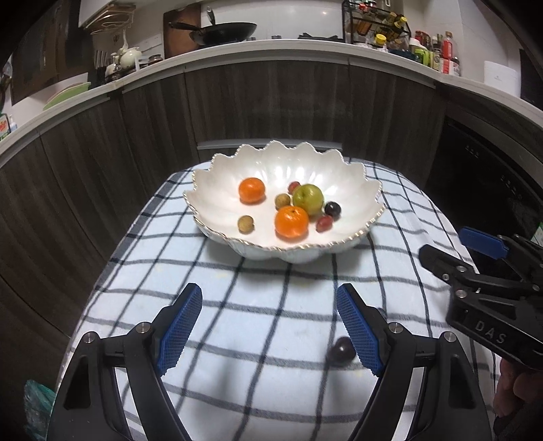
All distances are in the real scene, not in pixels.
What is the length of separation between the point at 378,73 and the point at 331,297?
0.732 meters

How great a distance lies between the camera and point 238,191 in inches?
13.23

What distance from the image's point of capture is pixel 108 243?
2.446 ft

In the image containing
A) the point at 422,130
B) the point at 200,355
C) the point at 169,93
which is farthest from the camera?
the point at 169,93

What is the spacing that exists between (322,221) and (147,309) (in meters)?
0.259

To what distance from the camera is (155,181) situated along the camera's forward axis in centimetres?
94.3

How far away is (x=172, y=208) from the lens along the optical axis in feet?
1.155

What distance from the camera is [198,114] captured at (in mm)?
690

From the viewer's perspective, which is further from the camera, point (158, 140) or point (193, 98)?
point (158, 140)

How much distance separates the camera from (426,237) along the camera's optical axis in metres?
0.255

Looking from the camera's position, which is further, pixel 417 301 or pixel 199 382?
pixel 417 301

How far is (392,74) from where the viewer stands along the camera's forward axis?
18.42 inches

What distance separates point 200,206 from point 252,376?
22.1 cm

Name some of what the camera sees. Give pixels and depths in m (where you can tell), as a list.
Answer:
- green apple (308, 197): 0.286 m
- checked cloth (237, 305): 0.219 m
- white scalloped bowl (345, 169): 0.342 m
- dark grape (332, 209): 0.296 m
- wok (221, 30)

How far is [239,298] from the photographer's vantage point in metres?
0.226

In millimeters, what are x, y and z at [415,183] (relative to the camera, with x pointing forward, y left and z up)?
(737, -649, 215)

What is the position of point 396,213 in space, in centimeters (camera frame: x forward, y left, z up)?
(31.9, -22.5, 3.2)

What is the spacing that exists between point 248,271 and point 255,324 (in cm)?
7.3
